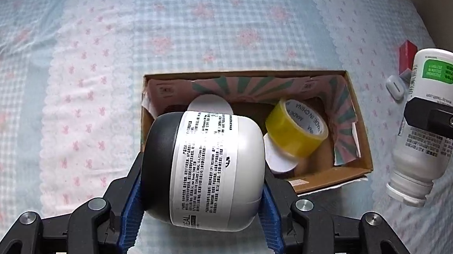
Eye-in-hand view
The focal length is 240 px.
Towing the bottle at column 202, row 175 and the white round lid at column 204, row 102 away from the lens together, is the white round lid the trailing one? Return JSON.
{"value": "no"}
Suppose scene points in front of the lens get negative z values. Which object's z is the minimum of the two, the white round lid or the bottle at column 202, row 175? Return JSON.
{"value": "the white round lid"}
